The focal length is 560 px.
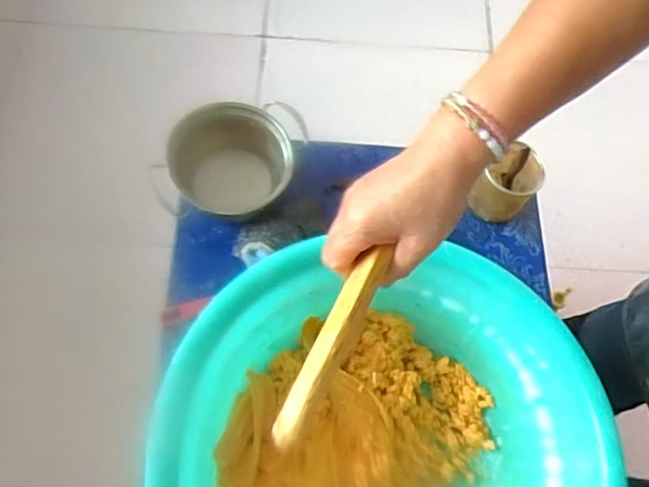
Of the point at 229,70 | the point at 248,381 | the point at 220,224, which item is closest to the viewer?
the point at 248,381

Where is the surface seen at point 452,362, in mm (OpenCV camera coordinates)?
(158, 147, 696)

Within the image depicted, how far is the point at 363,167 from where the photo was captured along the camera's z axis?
78.9cm

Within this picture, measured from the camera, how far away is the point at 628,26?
0.360 metres

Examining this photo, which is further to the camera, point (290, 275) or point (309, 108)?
point (309, 108)

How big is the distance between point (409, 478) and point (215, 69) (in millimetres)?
1164

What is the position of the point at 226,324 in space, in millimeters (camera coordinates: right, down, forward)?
(-96, 79, 553)

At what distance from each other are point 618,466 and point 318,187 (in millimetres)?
467

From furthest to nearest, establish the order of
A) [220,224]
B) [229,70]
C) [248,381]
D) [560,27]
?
[229,70] > [220,224] > [248,381] > [560,27]

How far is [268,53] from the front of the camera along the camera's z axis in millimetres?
1427

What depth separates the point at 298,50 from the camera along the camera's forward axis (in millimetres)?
1445

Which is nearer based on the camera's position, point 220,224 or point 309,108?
point 220,224

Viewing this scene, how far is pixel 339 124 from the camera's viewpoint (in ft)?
5.246

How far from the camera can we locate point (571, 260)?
4.019ft

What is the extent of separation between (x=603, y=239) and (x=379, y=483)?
0.880m

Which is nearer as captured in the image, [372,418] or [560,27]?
[560,27]

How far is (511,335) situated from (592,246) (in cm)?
73.0

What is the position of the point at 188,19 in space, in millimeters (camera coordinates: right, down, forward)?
(-451, -744, 1870)

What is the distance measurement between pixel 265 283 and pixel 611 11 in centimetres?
36.6

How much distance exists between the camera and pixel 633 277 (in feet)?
3.974

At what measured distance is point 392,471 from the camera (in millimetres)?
600

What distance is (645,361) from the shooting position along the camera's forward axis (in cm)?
62.4

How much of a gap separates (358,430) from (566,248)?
0.819 metres
